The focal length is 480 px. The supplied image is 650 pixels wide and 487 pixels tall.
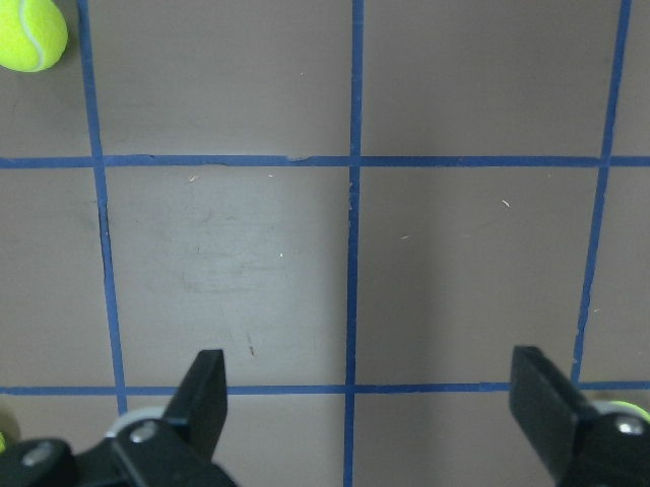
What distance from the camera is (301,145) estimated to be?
442 mm

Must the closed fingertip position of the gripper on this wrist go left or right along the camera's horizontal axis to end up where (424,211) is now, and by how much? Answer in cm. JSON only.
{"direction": "right", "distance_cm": 7.6}

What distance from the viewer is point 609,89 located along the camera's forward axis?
1.440 ft

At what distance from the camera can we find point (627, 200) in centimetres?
46.3

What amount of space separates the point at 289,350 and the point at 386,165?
21.1 centimetres

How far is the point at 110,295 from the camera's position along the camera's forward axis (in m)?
0.470

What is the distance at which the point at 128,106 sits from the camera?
1.410 ft

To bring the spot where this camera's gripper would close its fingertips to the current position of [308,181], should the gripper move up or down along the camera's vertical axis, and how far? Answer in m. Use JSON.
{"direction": "up", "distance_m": 0.097}

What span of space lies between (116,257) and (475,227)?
352mm

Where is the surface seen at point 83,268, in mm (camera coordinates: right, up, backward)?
(-244, -26, -463)

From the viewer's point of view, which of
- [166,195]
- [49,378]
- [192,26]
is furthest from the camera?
[49,378]

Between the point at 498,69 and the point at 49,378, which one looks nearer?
the point at 498,69

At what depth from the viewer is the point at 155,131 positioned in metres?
0.436

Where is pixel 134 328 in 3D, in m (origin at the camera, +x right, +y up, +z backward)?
(-0.201, -0.087, -0.478)

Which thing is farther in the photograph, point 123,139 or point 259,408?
point 259,408

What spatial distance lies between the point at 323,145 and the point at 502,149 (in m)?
0.169

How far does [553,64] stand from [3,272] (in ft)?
1.829

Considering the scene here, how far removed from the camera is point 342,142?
0.443 metres

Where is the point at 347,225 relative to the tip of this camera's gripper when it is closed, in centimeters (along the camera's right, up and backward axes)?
(0.2, 5.5, -30.2)

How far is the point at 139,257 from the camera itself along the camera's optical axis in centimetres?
46.2

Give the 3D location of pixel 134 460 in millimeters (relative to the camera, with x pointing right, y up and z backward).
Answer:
(-38, -41, -90)

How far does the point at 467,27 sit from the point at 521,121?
0.098 metres

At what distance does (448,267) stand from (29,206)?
40.7 centimetres

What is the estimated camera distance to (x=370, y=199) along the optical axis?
1.495 feet

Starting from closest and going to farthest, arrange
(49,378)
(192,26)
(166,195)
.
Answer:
(192,26)
(166,195)
(49,378)

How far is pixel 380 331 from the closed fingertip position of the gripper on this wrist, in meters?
0.334

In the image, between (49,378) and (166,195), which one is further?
(49,378)
